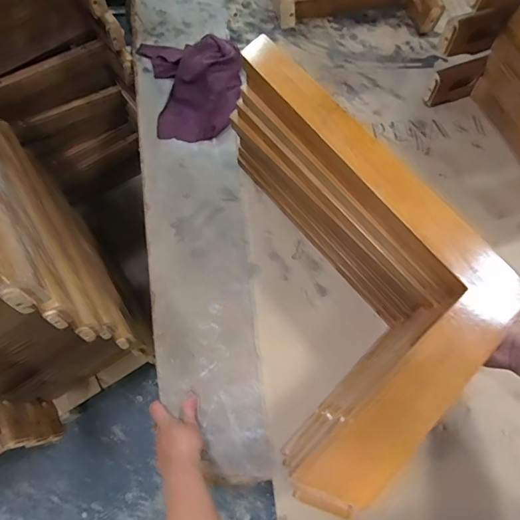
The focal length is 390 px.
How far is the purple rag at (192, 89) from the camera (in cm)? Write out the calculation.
Edges: (208, 33), (208, 140)
Physical size ≈ 20.8 cm
Apparent size = 140 - 33 = 107 px
Distance = focal length · physical size / apparent size = 390 · 20.8 / 107 = 75.8 cm
